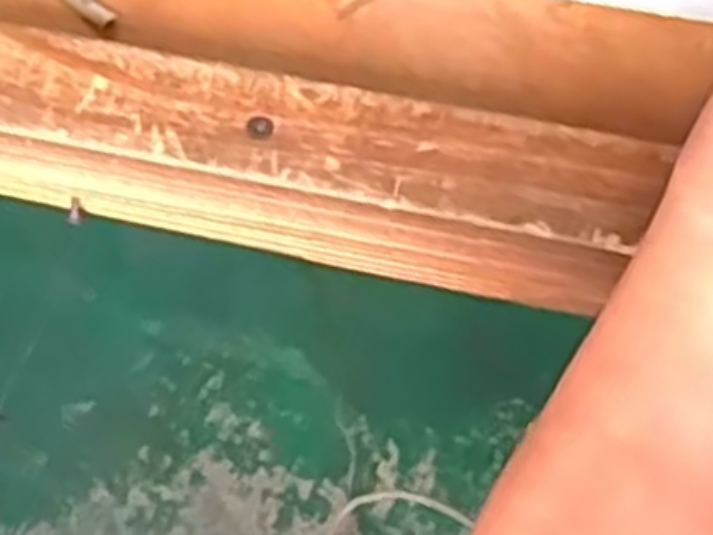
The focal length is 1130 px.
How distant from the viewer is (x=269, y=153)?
34.9 centimetres

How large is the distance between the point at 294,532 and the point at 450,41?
38.80 inches

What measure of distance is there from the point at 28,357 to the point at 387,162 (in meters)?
1.042

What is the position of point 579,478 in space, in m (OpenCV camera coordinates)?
(0.048, 0.046, 0.261)

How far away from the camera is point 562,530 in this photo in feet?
0.843

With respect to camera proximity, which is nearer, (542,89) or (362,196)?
(362,196)

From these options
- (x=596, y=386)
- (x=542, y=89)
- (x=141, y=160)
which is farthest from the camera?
(x=542, y=89)

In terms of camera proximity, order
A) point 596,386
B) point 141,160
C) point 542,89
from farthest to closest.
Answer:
point 542,89, point 141,160, point 596,386

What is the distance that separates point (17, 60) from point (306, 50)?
0.351ft

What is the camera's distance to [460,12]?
41.8cm

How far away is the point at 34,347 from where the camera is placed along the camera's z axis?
1305mm

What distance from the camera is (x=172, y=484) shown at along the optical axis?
4.331ft

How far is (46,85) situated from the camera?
34.7cm

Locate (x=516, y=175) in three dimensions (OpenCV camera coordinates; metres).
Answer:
(0.048, -0.028, 0.354)

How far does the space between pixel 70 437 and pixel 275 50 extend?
3.256ft

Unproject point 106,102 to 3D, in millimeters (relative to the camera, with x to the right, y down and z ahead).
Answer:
(-79, -52, 348)

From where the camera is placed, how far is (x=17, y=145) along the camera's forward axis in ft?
1.143

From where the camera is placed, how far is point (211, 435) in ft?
4.387

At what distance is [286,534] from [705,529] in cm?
110.4

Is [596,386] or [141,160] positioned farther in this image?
[141,160]

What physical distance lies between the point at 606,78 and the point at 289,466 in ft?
3.225

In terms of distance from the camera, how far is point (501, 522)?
0.268m
